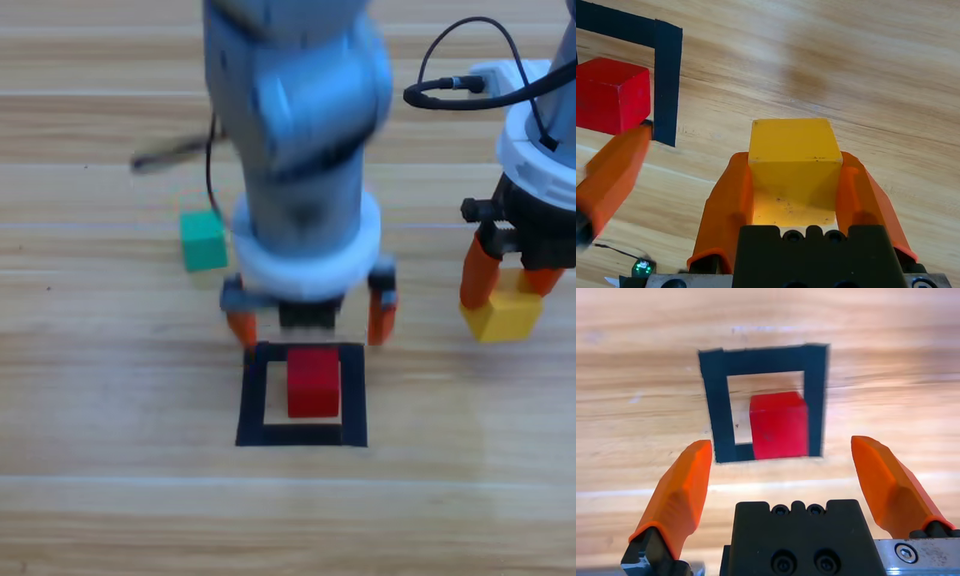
Q1. Which one's nearer, the red cube at <606, 95> or the yellow cube at <792, 166>?
A1. The yellow cube.

Q2. Tell me how far into the scene the point at <685, 203> sits, measured from the camera. Answer in m.
A2. 0.293 metres.

Q3. what depth is the point at <823, 251> at
Answer in m.
A3. 0.074 metres.

Q4. Hey, which is nearer the camera, the point at <890, 41> or the point at <909, 148>?
A4. The point at <890, 41>.

